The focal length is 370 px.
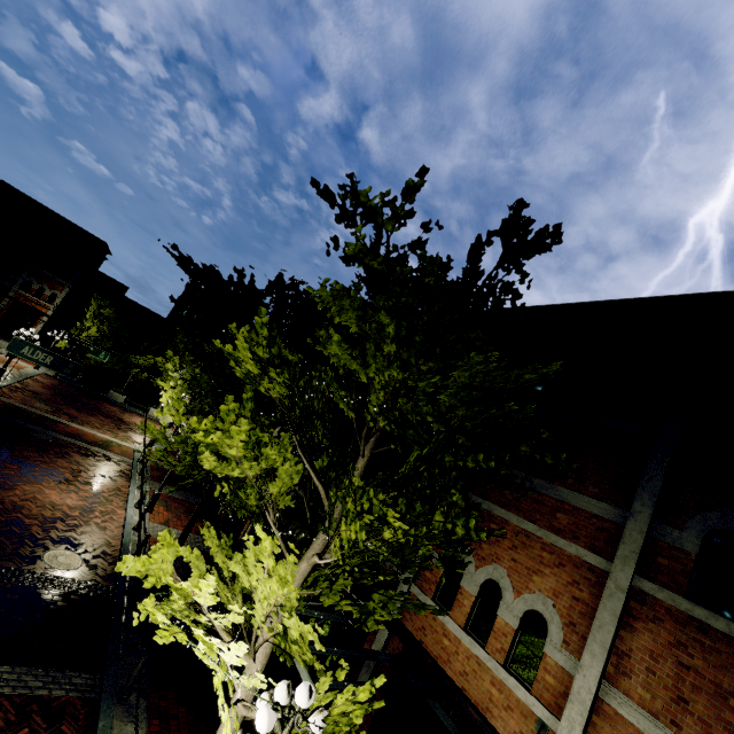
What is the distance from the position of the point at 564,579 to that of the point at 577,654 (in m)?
1.06

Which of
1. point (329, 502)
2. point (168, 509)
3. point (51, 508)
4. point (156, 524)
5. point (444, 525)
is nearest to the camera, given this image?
point (444, 525)

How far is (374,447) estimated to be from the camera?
20.2ft

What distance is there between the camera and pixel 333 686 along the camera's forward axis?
6.21 meters

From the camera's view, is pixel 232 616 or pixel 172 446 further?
pixel 172 446

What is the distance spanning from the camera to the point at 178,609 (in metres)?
5.02

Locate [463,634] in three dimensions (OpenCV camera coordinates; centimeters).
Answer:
(193, 534, 732)

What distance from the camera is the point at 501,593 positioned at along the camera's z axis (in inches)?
292

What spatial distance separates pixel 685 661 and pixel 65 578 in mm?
13440

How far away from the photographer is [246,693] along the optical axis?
220 inches

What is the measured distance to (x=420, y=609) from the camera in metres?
3.48

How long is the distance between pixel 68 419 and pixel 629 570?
91.3ft

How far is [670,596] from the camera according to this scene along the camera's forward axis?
5398 mm

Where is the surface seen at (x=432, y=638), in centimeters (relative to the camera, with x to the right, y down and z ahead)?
(141, 579, 784)

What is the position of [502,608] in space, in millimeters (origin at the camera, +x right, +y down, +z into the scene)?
(2621, 4656, 7078)

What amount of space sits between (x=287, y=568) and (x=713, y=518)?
20.7ft

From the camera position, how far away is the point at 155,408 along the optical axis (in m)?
34.7

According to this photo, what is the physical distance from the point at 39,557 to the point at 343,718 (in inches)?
412

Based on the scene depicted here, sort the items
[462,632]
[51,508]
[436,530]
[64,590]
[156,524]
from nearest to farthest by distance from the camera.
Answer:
[436,530] < [462,632] < [64,590] < [51,508] < [156,524]

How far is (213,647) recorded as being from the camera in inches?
189

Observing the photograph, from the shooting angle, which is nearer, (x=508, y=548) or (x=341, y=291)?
(x=341, y=291)

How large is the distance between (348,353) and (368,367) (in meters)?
0.41

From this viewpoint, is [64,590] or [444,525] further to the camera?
[64,590]
